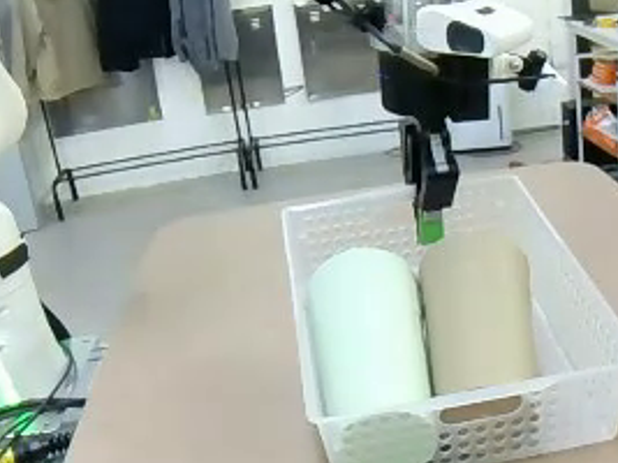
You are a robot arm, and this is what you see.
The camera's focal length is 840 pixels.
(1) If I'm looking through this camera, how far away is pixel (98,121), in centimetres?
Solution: 414.7 centimetres
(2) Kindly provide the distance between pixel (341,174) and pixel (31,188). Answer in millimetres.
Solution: 1509 millimetres
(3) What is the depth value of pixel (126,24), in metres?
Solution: 3.820 metres
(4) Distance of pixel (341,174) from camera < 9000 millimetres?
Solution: yes
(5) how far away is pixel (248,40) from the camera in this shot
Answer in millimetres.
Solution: 4012 millimetres
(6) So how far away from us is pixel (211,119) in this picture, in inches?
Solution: 163.7 inches
